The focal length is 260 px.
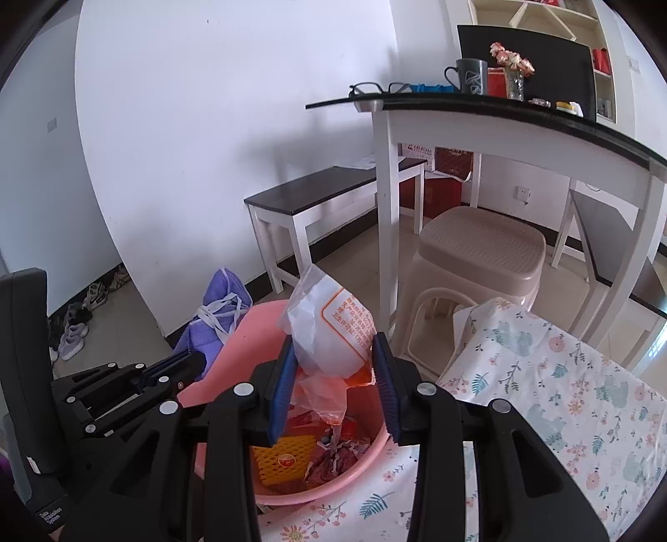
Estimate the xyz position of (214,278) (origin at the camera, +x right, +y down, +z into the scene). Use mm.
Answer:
(-98, 3, 194)

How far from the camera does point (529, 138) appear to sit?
294mm

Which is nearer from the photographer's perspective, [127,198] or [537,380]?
[537,380]

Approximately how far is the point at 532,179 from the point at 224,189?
5.387 feet

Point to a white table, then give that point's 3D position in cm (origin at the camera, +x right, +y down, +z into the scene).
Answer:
(500, 125), at (28.9, -26.0, 31.9)

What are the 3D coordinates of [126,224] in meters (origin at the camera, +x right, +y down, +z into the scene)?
(-0.671, -0.164, 0.616)

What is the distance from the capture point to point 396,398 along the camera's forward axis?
0.246 feet

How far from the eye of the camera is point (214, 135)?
2.395ft

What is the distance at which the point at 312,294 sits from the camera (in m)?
0.119

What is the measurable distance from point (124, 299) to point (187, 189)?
111.2 cm

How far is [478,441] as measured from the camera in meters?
0.061

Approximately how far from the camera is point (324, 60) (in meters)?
0.898

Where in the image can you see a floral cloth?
[563, 396]

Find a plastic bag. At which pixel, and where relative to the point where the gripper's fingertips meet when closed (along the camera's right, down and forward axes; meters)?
(329, 333), offset (-0.003, -0.010, -0.016)

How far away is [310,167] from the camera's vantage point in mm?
1103

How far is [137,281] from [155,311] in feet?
0.455

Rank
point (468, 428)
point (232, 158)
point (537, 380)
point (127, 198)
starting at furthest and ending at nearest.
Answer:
point (232, 158), point (127, 198), point (537, 380), point (468, 428)

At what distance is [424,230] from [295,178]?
0.736 metres

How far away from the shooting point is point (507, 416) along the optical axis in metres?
0.058

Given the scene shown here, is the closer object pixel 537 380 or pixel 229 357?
pixel 537 380
